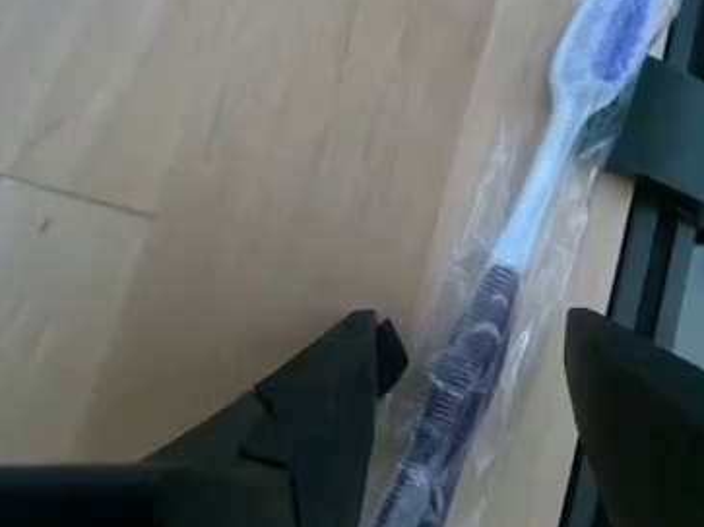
Query: In the camera's picture, would you move the gripper up or down to point at the purple-and-white toothbrush located at (x=557, y=119)?
A) down B) up
Result: B
Query: Would the gripper have to move left or right to meet the black bracket located at (x=695, y=157)?
A) left B) right
Result: B
Query: How far sideways must you move the gripper to be aligned with the purple-and-white toothbrush located at (x=557, y=119)? Answer in centimetres. Roughly is fine.
Result: Right 2 cm
Query: Robot, how far forward along the tool axis is the black frame rail located at (x=646, y=254) from your fingertips?
A) 2 cm B) 4 cm
Result: A
Query: do i go right to grab the black frame rail located at (x=646, y=254)?
A) No B) Yes
Result: B
Query: how far ahead of the gripper tips is the purple-and-white toothbrush located at (x=557, y=119) along its axis
A) 2 cm B) 8 cm C) 4 cm
Result: A
